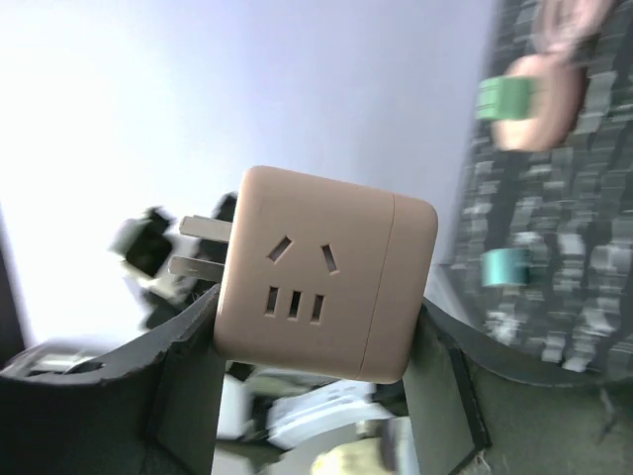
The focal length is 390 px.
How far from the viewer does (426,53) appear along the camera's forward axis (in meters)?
0.645

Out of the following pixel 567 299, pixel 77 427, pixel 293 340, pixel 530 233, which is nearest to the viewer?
pixel 77 427

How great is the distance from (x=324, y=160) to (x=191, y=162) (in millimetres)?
254

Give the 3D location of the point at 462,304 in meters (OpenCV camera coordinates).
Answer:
(0.245, 0.108, 0.666)

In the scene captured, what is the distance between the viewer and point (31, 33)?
65.0cm

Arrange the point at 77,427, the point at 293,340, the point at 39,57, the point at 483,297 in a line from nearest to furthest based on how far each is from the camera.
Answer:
1. the point at 77,427
2. the point at 293,340
3. the point at 483,297
4. the point at 39,57

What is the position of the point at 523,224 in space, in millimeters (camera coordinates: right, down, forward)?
(254, -22, 480)

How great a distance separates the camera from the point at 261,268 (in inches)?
4.01

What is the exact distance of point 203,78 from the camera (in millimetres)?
672

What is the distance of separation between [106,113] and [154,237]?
49.4 cm

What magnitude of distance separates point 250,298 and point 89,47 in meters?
0.756

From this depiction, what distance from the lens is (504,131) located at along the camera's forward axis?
466 millimetres

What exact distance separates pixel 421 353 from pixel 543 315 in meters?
0.383

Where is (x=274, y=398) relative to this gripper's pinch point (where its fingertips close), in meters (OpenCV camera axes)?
(-0.072, 0.234, 0.475)

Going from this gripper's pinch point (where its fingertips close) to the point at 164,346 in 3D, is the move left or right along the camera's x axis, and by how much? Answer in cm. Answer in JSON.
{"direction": "left", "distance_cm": 3.3}

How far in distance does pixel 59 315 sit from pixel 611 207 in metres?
1.050

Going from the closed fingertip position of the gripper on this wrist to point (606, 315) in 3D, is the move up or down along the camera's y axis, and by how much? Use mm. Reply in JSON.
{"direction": "down", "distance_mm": 43}

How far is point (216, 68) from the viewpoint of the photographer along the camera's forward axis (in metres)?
0.666

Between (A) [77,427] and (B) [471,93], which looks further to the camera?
(B) [471,93]

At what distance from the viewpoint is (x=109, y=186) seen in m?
0.763

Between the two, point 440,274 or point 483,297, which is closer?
point 483,297

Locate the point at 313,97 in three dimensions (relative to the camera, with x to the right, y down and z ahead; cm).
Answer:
(-1.3, -25.5, 68.3)

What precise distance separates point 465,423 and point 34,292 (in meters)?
1.055

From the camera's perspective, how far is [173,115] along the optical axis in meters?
0.698

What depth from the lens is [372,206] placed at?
4.04 inches

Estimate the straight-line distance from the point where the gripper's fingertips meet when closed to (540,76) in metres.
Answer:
0.374

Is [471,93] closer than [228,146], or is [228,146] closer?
[471,93]
